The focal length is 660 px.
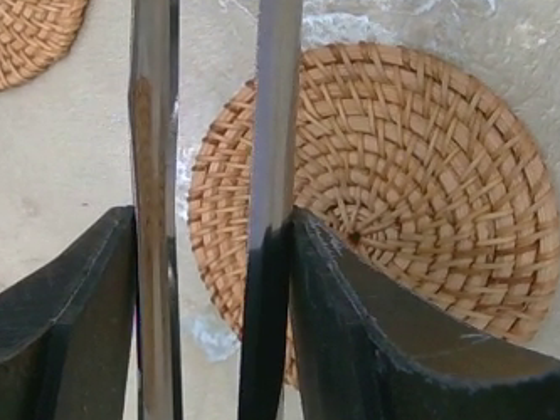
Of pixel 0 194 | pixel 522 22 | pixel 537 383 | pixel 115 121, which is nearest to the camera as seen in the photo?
pixel 537 383

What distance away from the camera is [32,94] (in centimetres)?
23.6

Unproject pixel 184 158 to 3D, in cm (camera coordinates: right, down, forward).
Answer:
(-3.2, -1.7, 21.7)

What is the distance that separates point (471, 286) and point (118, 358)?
0.351ft

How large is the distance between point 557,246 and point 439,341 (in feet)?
0.367

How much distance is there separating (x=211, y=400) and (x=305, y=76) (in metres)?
0.114

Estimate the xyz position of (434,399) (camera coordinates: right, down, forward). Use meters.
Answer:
(0.011, 0.014, 0.051)

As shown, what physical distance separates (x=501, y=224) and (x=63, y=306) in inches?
5.00

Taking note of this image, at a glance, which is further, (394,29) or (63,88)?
(63,88)

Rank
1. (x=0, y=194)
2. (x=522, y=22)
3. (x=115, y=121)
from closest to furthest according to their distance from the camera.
(x=522, y=22), (x=115, y=121), (x=0, y=194)

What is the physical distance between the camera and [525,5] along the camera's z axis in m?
0.172

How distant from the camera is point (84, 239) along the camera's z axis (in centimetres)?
11.9

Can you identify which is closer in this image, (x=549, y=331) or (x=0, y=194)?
(x=549, y=331)

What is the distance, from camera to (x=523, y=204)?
0.581ft

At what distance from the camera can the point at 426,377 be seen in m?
0.053

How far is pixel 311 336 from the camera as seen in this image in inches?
4.35

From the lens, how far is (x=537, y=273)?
180 mm

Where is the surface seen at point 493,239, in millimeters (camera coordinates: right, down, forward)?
(56, 7, 181)

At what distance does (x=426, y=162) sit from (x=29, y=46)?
14.4cm

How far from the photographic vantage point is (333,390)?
9.1 cm

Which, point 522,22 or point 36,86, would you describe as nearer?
point 522,22

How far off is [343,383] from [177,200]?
14.5 cm

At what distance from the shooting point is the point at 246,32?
7.91 inches
